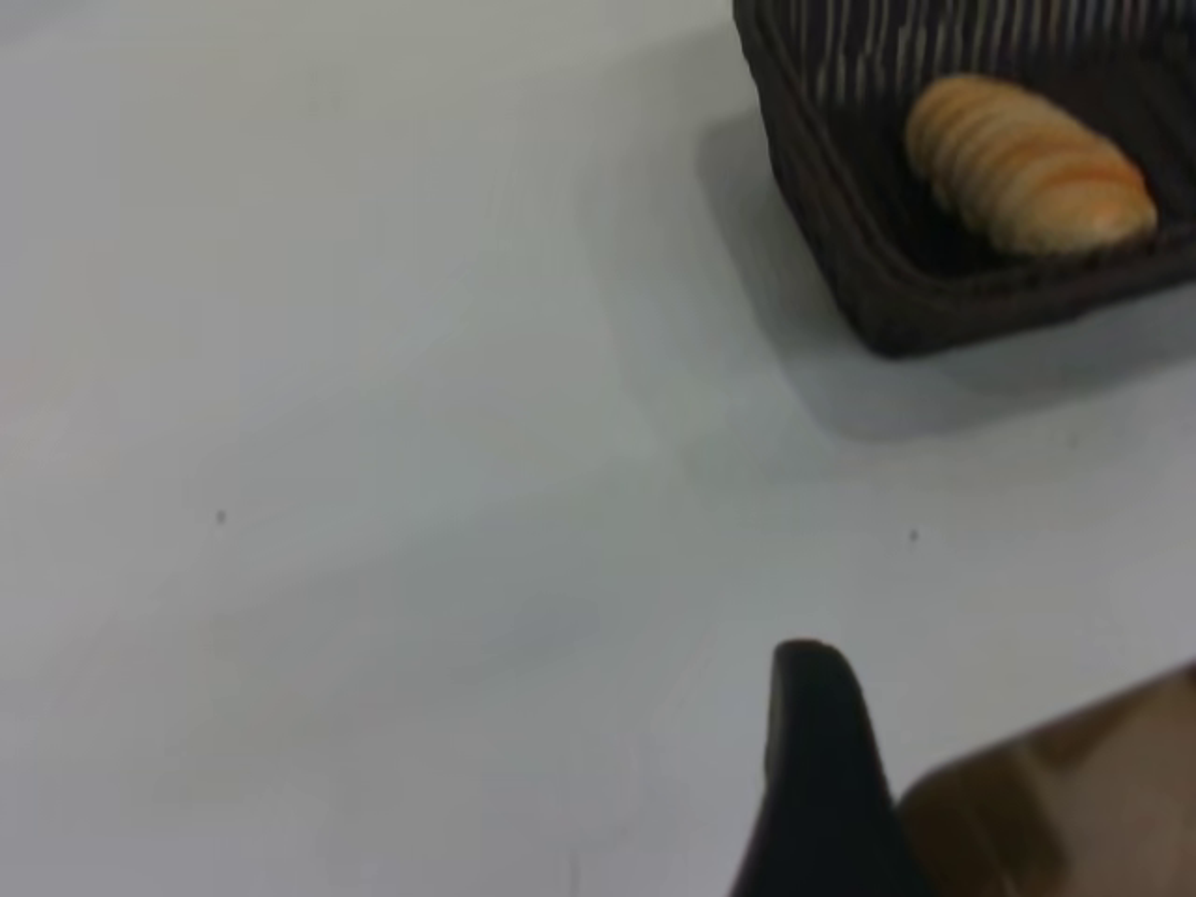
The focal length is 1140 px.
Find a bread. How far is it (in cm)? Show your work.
Position in the image: (1028, 167)
Endpoints: (986, 239), (1068, 114)
Size in the image = sqrt((1068 - 986)**2 + (239 - 114)**2) = 149 px
True size ~ 6.4 cm
Depth = focal length * true size / size in the image = 1140 * 6.4 / 149 = 49.0 cm
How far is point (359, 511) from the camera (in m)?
0.50
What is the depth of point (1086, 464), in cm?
51.0
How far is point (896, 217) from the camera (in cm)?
55.9
